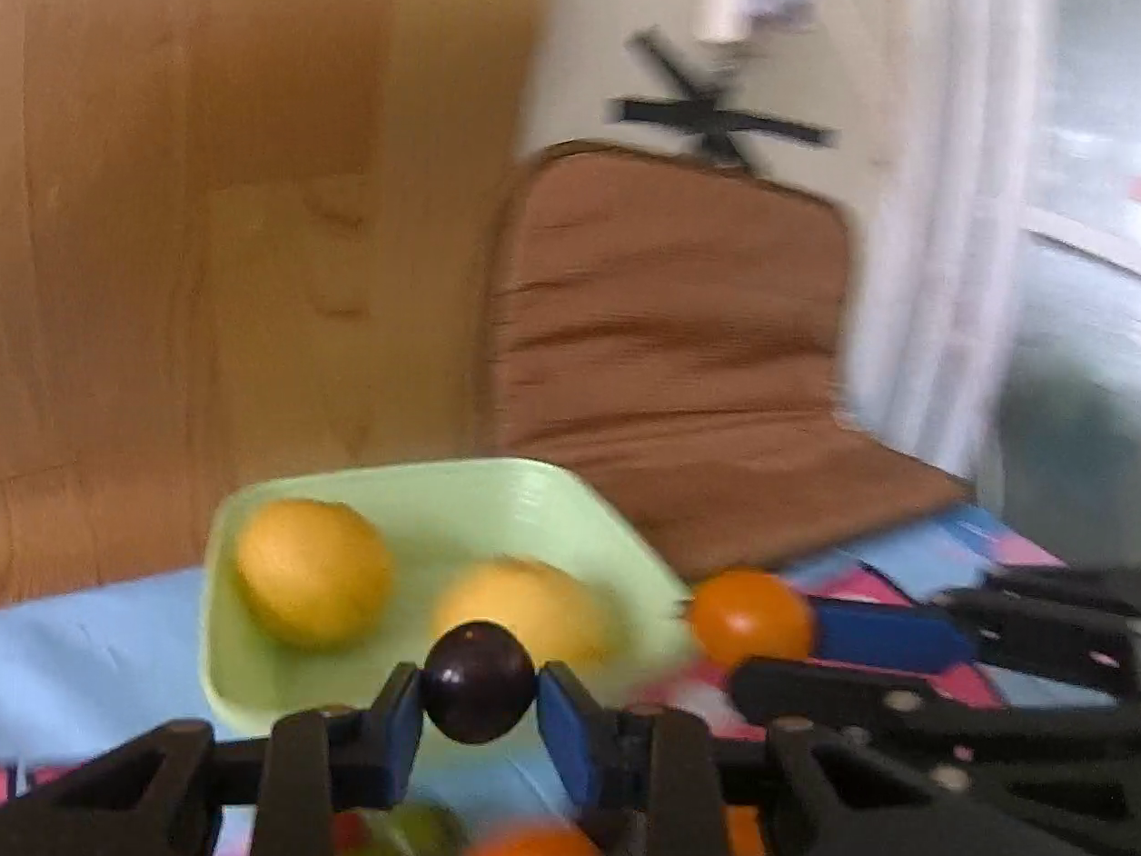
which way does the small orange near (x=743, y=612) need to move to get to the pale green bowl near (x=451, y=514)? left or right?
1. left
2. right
1
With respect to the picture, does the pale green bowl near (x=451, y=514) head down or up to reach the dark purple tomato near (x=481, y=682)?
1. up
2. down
2
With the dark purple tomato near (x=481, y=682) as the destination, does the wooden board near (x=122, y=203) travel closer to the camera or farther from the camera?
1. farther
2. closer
2
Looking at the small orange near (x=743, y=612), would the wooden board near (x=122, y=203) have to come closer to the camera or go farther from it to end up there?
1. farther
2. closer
2
